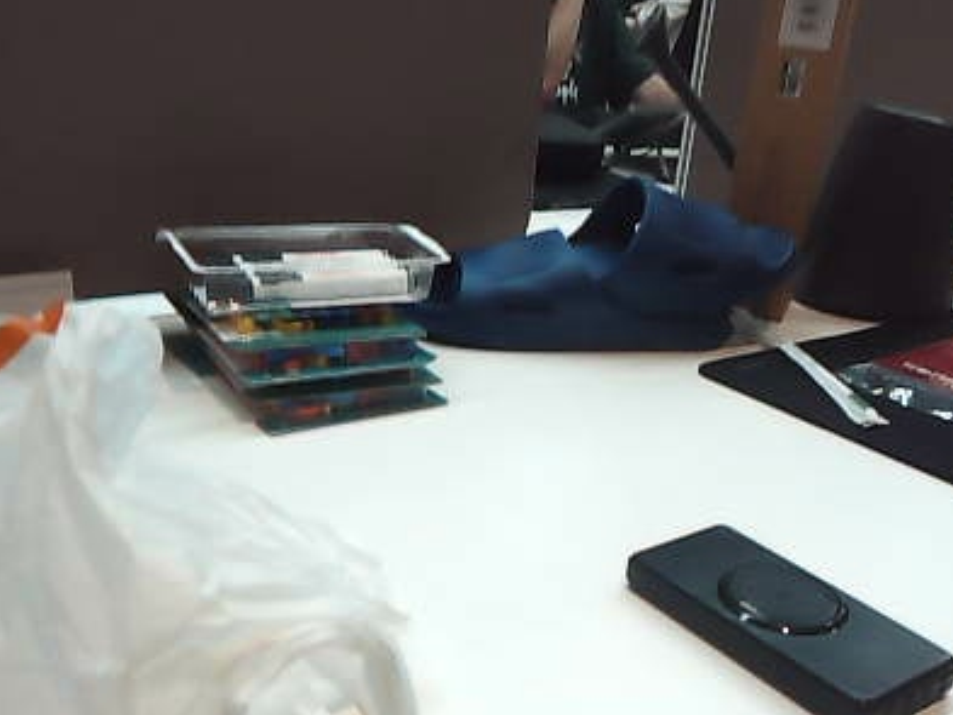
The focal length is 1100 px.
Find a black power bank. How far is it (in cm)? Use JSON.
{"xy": [842, 660], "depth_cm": 45.9}
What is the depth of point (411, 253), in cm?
76.5
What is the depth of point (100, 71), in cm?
72.5
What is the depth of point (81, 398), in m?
0.246
